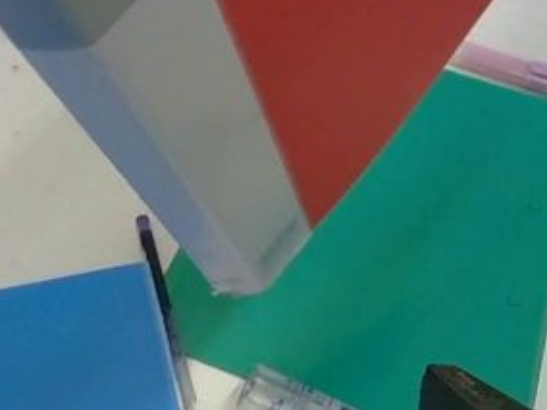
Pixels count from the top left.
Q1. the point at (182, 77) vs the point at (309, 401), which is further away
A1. The point at (309, 401).

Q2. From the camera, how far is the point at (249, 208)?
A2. About 282 mm.

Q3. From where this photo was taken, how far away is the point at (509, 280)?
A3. About 506 mm.

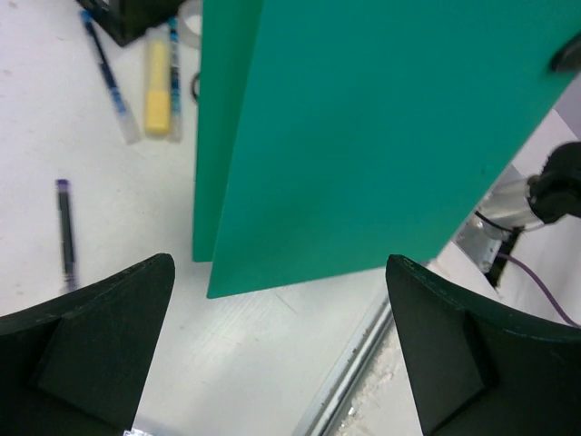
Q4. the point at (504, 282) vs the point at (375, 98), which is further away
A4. The point at (504, 282).

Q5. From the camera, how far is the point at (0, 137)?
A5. About 310 mm.

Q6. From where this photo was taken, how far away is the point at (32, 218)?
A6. About 309 mm.

